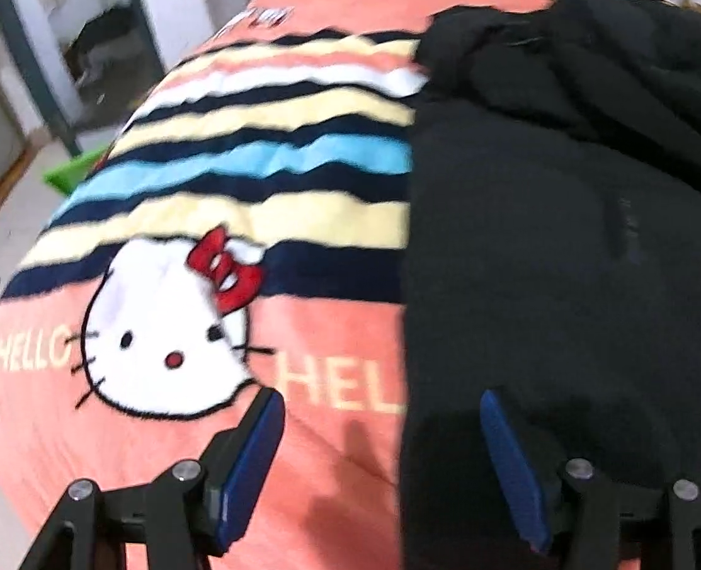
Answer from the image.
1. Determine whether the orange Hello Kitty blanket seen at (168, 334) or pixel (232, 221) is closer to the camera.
the orange Hello Kitty blanket seen at (168, 334)
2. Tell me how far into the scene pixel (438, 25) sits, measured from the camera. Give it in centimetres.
32 centimetres
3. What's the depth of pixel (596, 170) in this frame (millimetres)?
223 millimetres
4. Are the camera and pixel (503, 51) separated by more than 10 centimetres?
yep
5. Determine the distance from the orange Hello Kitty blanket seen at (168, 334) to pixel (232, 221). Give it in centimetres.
9 centimetres
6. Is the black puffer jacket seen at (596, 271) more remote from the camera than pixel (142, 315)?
nope
